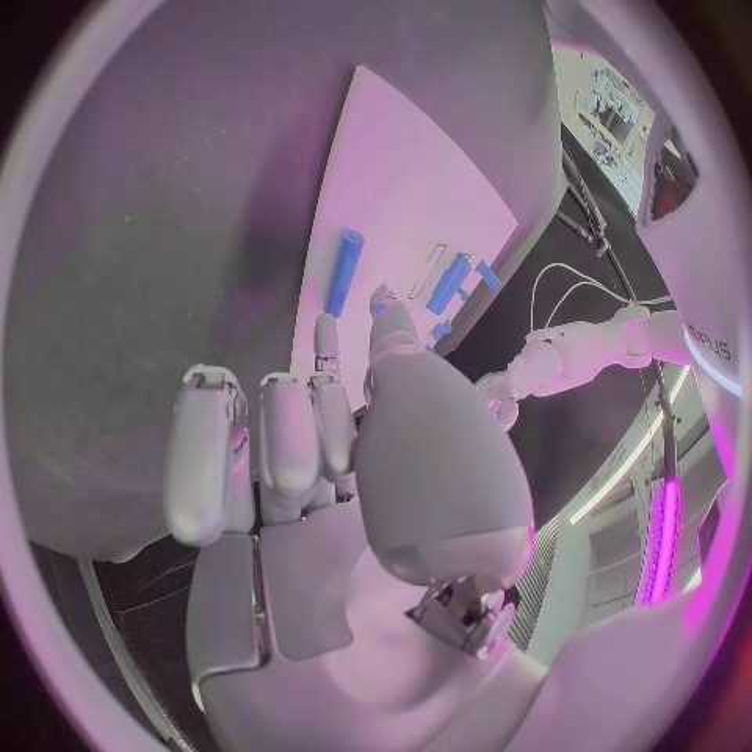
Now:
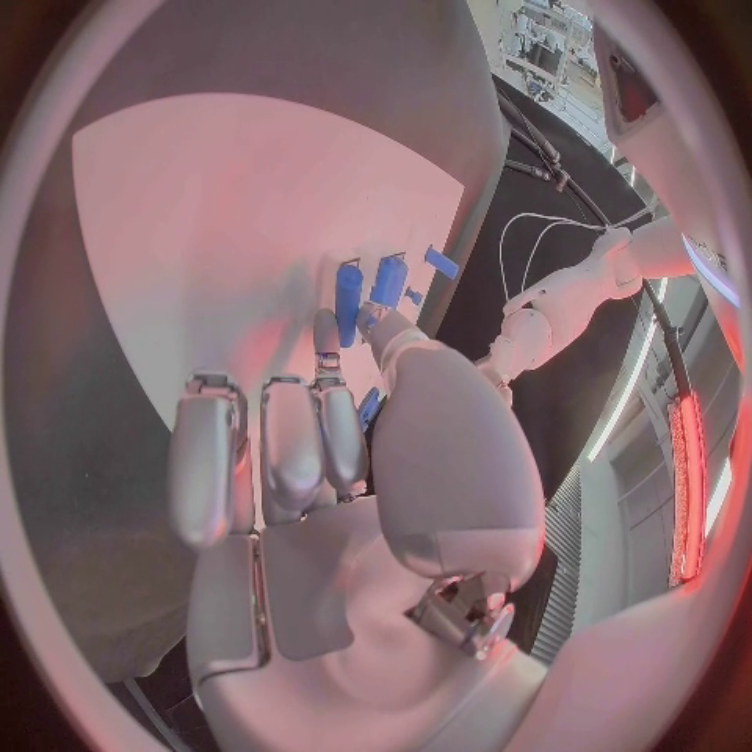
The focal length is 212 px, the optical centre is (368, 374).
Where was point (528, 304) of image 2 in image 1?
[548, 340]
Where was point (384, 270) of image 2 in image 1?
[456, 262]
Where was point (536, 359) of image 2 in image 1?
[545, 387]
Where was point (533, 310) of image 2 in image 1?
[551, 346]
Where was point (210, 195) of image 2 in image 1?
[401, 166]
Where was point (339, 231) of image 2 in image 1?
[441, 222]
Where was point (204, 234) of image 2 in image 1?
[390, 184]
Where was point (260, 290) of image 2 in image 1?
[395, 235]
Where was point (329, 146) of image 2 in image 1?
[455, 169]
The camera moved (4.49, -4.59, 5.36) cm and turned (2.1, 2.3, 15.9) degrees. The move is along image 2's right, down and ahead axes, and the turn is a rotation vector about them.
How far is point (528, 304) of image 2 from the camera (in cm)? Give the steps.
Same point in image 1: (548, 340)
Lens distortion: too large to triangulate
Depth by eye ≈ 29.8 cm
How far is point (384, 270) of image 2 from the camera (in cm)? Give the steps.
Same point in image 1: (456, 262)
Lens distortion: too large to triangulate
Depth by eye ≈ 14.6 cm
